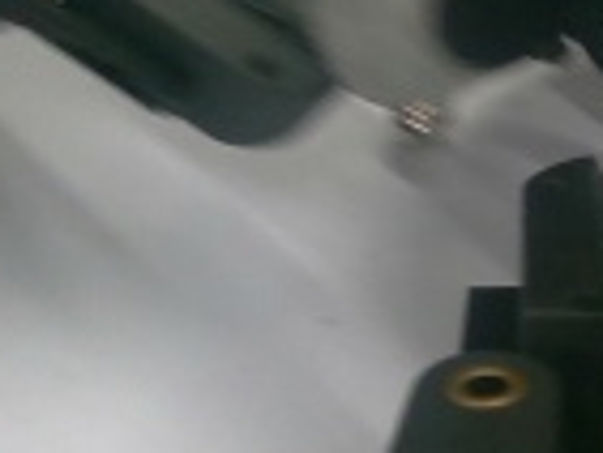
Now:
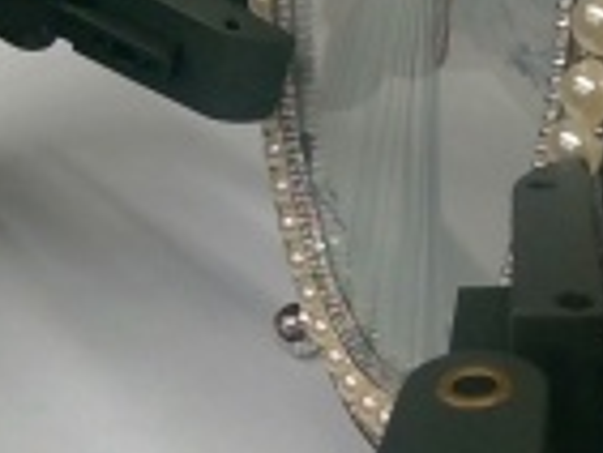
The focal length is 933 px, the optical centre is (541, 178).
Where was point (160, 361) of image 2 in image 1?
[66, 128]
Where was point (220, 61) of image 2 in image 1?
moved
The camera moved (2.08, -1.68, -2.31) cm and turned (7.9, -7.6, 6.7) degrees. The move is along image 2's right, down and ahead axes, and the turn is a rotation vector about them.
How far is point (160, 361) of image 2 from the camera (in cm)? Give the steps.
In image 1: (66, 128)
Lens distortion: small
With the camera's turn undone = (66, 128) rotated by (-7.9, 7.6, -6.7) degrees = (215, 302)
Parallax in y = 302 - 361 = -59 px
Pixels from centre = 302 - 178 = 124 px
Depth = (focal length · move down - pixels from centre · move ahead) / parallax = (933 · (-1.68) - 124 · (-2.31)) / (-59) = (-1567.44 - (-286.44)) / (-59) = -1281 / (-59) = 21.7 cm
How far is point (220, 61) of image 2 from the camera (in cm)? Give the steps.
In image 1: it moved, so can't triangulate
Depth ≈ 18.1 cm
